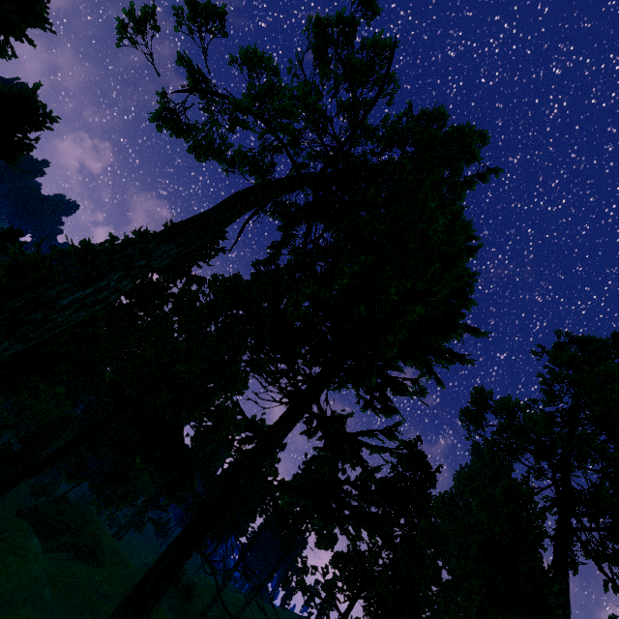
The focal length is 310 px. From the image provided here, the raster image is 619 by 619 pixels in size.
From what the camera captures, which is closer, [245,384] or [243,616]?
[245,384]

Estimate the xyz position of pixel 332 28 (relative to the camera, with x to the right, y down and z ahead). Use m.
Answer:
(1.74, -21.48, 23.66)

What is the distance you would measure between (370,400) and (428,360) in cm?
962

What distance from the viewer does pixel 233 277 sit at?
869 inches

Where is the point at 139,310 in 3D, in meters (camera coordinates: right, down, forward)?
(-9.46, 0.08, 17.25)

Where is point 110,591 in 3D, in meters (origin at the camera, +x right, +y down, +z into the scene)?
(-26.11, 37.04, 40.66)

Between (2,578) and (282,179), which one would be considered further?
(2,578)

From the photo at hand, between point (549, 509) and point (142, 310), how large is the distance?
104 feet

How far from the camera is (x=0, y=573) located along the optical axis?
3203 centimetres

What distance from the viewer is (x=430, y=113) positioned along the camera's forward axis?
112 ft

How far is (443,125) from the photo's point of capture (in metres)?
35.7

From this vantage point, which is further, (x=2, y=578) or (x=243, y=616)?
(x=243, y=616)

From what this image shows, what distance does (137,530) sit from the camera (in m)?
70.3

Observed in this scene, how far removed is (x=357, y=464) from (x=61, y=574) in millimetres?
43680

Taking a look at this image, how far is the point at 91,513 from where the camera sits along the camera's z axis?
5834 cm

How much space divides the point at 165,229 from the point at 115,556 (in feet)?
190

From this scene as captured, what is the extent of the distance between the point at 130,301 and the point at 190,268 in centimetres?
392

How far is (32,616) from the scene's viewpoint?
30156mm

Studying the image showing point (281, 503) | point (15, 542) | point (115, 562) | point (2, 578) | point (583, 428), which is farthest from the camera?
point (115, 562)

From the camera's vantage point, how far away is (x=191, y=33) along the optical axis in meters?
16.4

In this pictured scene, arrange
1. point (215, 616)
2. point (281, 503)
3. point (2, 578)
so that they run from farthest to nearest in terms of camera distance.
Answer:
point (215, 616)
point (2, 578)
point (281, 503)

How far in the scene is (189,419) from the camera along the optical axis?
1532 cm

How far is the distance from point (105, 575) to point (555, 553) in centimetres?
5426
